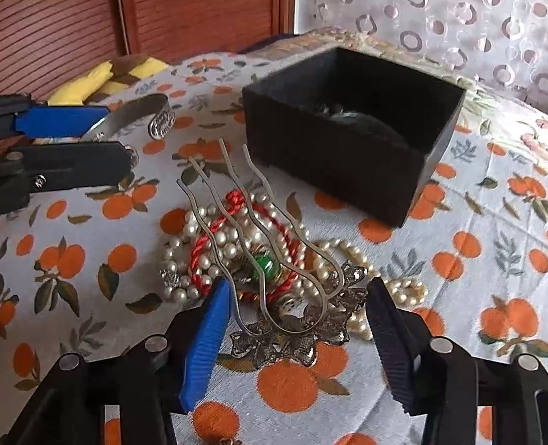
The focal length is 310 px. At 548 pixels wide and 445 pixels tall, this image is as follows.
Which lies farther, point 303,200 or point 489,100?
point 489,100

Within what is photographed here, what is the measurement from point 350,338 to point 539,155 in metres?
0.975

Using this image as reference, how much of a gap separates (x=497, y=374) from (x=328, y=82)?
0.262 metres

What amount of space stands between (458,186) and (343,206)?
0.315ft

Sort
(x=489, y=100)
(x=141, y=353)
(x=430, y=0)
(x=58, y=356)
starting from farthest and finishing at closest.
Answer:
(x=430, y=0) → (x=489, y=100) → (x=58, y=356) → (x=141, y=353)

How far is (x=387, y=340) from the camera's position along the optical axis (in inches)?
3.47

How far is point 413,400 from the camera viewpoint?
2.52 inches

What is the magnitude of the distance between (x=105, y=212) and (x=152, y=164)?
56mm

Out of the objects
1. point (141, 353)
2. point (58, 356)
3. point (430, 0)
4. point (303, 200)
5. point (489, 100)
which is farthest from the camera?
point (430, 0)

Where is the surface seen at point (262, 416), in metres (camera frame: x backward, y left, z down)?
(-0.116, 0.007, 0.085)

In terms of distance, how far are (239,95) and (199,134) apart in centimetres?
7.7

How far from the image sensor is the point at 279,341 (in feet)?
0.452

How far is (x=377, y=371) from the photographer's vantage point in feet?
0.412

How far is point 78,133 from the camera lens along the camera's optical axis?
0.476 feet

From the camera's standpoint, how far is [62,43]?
56.7cm

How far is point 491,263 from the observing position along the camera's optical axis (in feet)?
0.515

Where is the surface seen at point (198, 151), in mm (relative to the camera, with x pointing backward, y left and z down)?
(-240, 62, -57)

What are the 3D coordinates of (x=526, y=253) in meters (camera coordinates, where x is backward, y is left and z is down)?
(-0.158, -0.171, 0.024)

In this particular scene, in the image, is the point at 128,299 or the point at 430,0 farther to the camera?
the point at 430,0

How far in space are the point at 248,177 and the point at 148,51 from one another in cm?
82.8

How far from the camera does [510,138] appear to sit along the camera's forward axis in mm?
724

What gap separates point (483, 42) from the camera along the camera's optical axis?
4.307 ft

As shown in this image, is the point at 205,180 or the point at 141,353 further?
the point at 205,180
